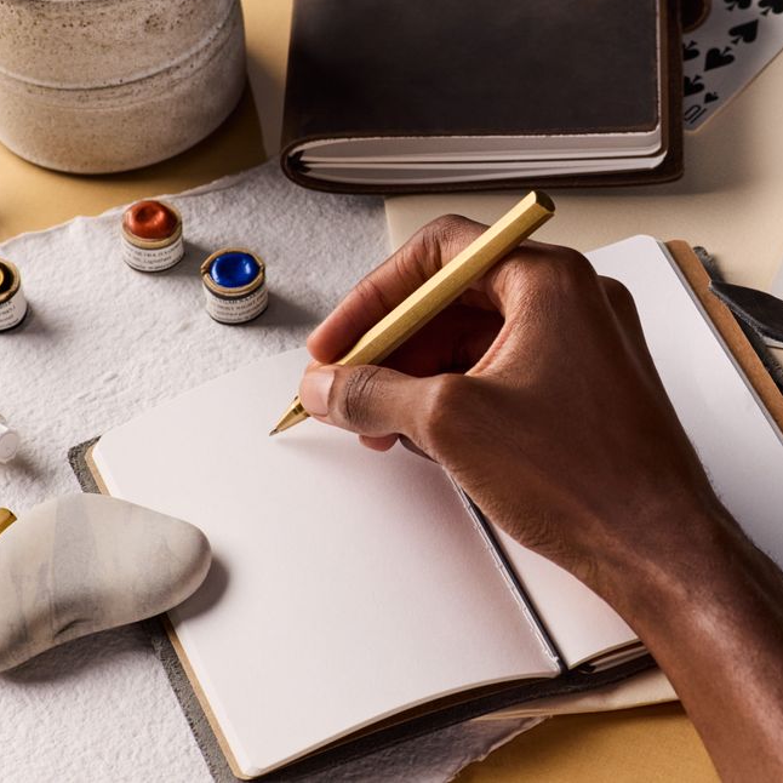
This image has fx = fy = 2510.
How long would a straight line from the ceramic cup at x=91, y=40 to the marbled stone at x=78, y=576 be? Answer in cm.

23

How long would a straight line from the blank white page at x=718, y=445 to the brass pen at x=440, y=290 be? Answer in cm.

12

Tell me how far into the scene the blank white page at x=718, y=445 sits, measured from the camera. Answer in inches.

38

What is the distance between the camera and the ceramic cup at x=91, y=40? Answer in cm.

100

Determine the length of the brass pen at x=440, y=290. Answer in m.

0.14

